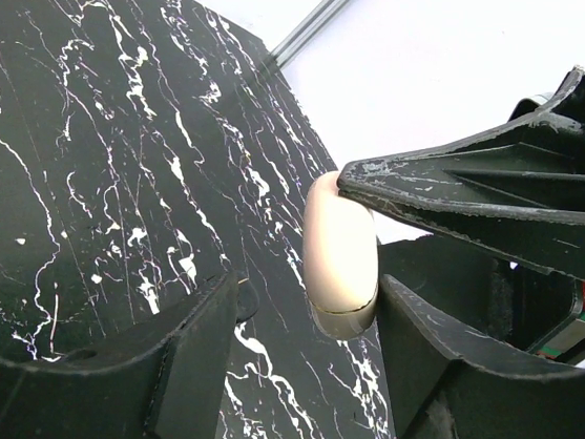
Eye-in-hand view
Query: Between the case @ (339, 255) and the surface at (379, 89), which is further from where the shot was taken?
Result: The more distant is the surface at (379, 89).
Query: in the picture how much farther away the surface at (530, 91) is than the surface at (189, 357)
Result: Around 53.3 cm, I think.
Query: For this image, determine the depth of the surface at (486, 180).
Result: It's 12.9 cm away.
Query: Distance of the surface at (474, 341) from the lens?
Result: Roughly 8.3 cm.
